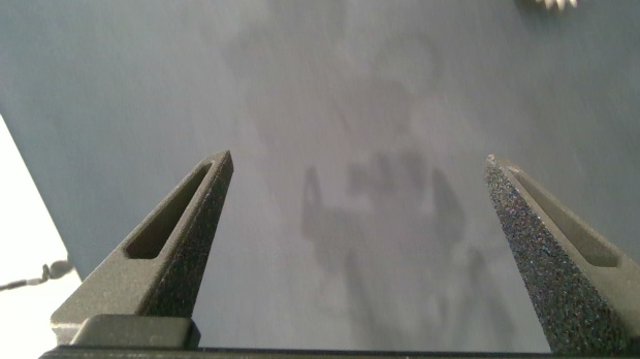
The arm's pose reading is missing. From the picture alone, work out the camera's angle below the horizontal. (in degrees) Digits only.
78
